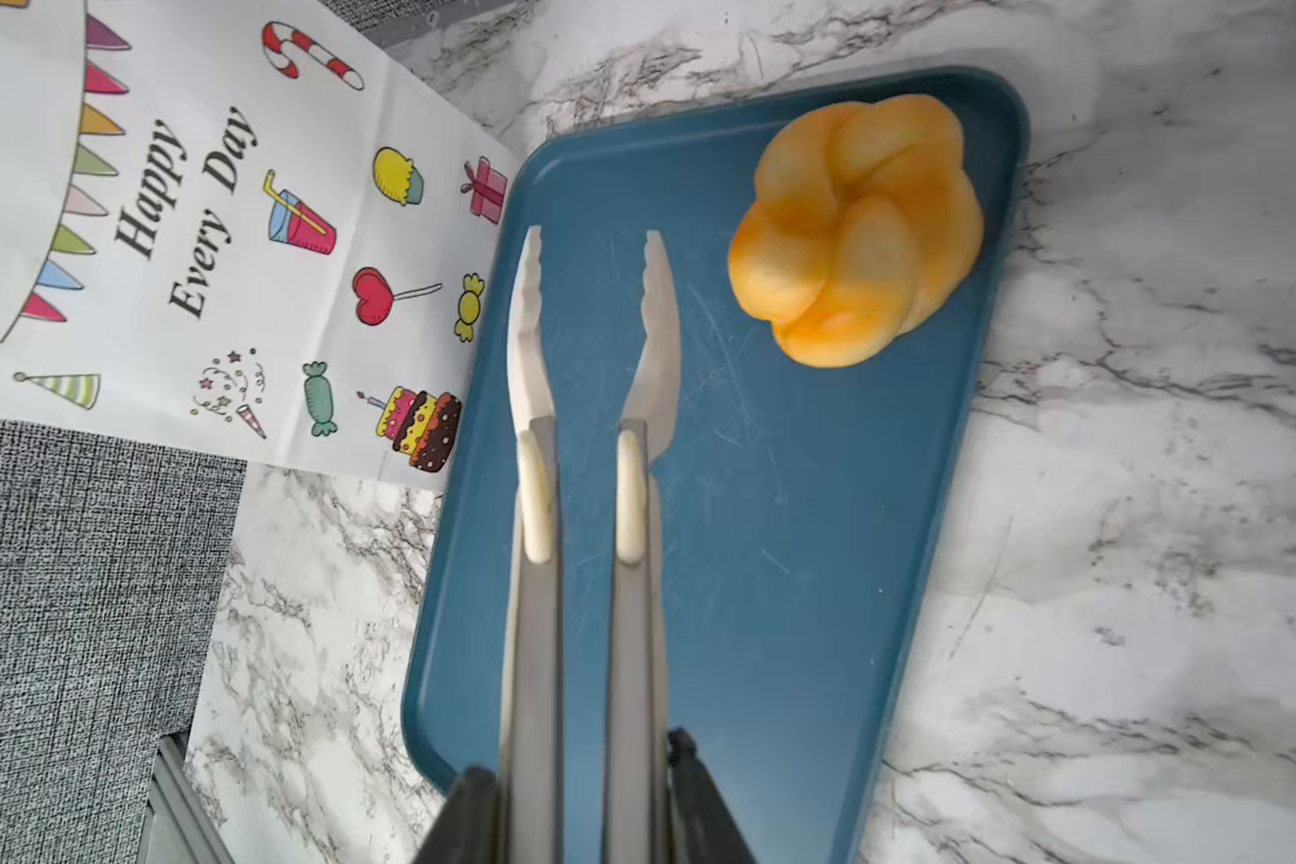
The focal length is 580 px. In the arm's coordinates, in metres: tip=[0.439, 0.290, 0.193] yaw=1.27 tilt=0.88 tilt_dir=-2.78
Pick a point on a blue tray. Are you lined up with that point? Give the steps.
Blue tray: at (805, 467)
Spot straight below the gripper: (840, 683)
Offset right in the picture ~ -0.006 m
Offset up in the picture ~ 0.084 m
Picture right, in the arm's axes = (cos(yaw), sin(yaw)) = (cos(1.27), sin(1.27)) = (0.296, 0.955)
Picture up, in the arm's axes = (-sin(yaw), cos(yaw)) = (-0.955, 0.296)
Move = offset right * picture right + offset up * picture up = -0.006 * (0.296, 0.955) + 0.084 * (-0.955, 0.296) = (-0.082, 0.019) m
New position = tip + move = (0.439, 0.290) + (-0.082, 0.019) = (0.357, 0.309) m
Length of the move = sqrt((-0.082)**2 + 0.019**2) = 0.084 m
Lined up (within 0.02 m)? 0.084 >= 0.02, so no
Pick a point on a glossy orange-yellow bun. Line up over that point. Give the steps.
Glossy orange-yellow bun: at (857, 238)
Spot straight below the gripper: (840, 683)
Offset right in the picture ~ 0.028 m
Offset up in the picture ~ 0.151 m
Picture right, in the arm's axes = (cos(yaw), sin(yaw)) = (cos(1.27), sin(1.27)) = (0.296, 0.955)
Picture up, in the arm's axes = (-sin(yaw), cos(yaw)) = (-0.955, 0.296)
Move = offset right * picture right + offset up * picture up = 0.028 * (0.296, 0.955) + 0.151 * (-0.955, 0.296) = (-0.136, 0.071) m
New position = tip + move = (0.439, 0.290) + (-0.136, 0.071) = (0.303, 0.361) m
Length of the move = sqrt((-0.136)**2 + 0.071**2) = 0.153 m
Already lined up (within 0.02 m)? 0.153 >= 0.02, so no
